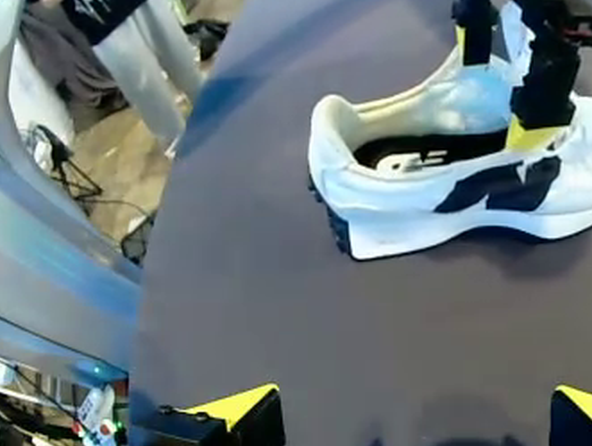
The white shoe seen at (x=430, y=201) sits 0.231 m from the camera.
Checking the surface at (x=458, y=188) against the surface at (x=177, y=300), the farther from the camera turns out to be the surface at (x=177, y=300).
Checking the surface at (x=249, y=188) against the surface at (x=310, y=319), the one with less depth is the surface at (x=310, y=319).
